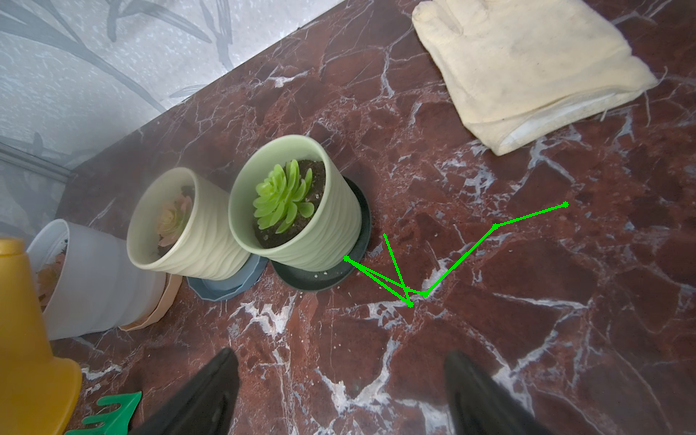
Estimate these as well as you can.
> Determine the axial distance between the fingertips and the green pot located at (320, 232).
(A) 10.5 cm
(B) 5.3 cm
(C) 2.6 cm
(A) 10.5 cm
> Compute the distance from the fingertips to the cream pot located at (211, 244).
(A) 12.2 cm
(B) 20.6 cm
(B) 20.6 cm
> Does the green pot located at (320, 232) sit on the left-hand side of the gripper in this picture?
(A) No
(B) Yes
(B) Yes
